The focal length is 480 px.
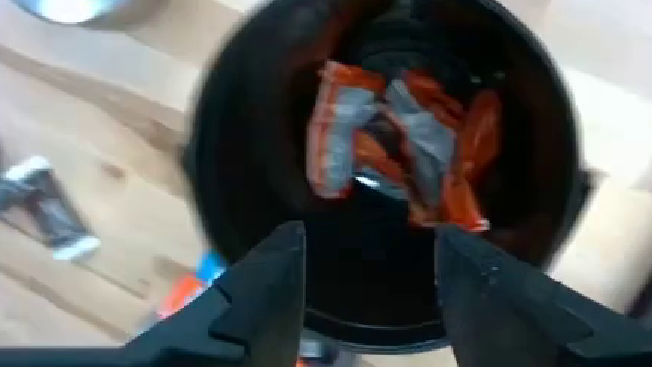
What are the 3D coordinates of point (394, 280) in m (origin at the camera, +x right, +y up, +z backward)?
(0.034, -0.048, -0.244)

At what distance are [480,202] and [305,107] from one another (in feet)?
0.371

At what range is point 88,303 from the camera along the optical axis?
14.77 inches

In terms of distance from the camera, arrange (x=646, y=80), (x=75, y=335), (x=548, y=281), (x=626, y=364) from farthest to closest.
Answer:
(x=75, y=335)
(x=646, y=80)
(x=548, y=281)
(x=626, y=364)

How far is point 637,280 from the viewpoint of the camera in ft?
0.886

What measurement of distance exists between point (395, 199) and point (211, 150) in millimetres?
124

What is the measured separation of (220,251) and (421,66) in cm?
14.9

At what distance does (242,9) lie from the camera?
0.968ft

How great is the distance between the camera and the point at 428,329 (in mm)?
193

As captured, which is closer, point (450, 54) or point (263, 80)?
point (263, 80)

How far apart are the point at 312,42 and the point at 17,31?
23.9cm

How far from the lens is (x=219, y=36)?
0.303 m

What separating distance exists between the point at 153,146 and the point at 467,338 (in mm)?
287

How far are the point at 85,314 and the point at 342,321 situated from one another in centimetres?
26.3

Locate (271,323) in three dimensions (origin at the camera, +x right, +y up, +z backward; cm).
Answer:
(-0.8, -2.0, -7.1)

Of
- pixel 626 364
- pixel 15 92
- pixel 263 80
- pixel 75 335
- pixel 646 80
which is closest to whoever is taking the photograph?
pixel 626 364

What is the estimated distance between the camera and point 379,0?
0.195 meters

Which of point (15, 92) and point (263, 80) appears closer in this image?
point (263, 80)

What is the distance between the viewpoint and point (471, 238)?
3.75 inches

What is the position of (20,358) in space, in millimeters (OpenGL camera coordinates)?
(-23, -13, -36)

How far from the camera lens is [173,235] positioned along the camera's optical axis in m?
0.342

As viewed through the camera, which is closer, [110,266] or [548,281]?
[548,281]

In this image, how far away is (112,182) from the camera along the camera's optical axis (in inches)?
13.62
